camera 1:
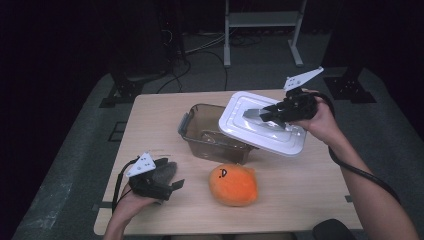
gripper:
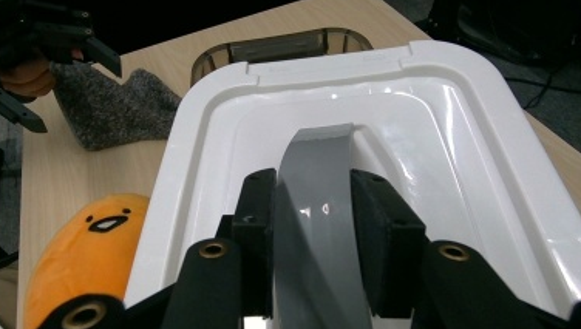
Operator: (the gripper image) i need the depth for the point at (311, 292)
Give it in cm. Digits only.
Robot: 8.2
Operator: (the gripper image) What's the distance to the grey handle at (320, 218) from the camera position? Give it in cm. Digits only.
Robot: 8.9
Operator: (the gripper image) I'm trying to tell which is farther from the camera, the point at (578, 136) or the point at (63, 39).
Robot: point at (578, 136)
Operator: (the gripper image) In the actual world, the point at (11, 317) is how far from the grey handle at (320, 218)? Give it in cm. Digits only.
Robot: 46.6
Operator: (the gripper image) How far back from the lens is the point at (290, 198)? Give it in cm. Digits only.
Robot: 9.4
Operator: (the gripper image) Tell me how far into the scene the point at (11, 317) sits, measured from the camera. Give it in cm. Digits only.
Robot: 37.3
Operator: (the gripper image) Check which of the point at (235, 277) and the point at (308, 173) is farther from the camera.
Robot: point at (308, 173)
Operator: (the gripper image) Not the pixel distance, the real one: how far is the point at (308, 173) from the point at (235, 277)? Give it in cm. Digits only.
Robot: 4.5
